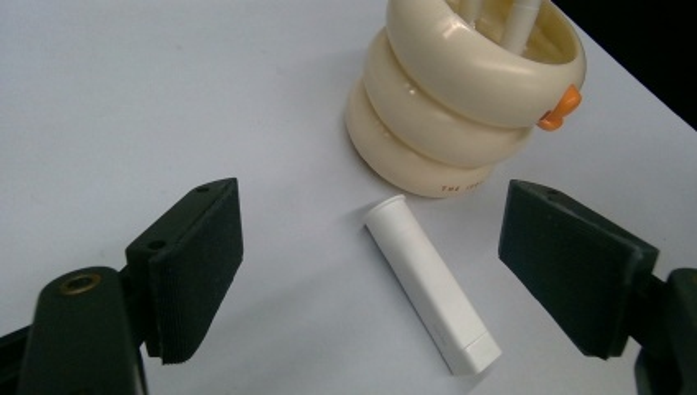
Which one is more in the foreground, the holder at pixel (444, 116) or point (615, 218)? holder at pixel (444, 116)
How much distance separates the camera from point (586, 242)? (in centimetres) 7.9
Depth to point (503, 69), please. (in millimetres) 141
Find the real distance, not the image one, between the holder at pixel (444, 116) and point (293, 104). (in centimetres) 10.3
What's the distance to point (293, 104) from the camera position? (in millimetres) 228
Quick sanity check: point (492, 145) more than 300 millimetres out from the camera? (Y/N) N.
